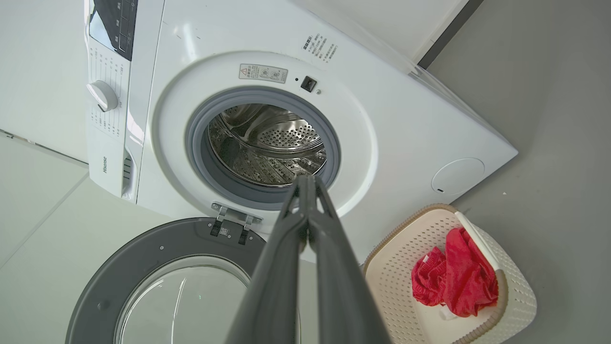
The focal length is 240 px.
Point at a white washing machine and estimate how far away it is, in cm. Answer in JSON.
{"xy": [247, 98], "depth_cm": 43.7}
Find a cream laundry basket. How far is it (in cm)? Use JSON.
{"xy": [416, 325], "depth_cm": 54.4}
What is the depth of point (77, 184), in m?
1.220
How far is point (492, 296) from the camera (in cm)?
41.4
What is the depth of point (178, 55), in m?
0.376
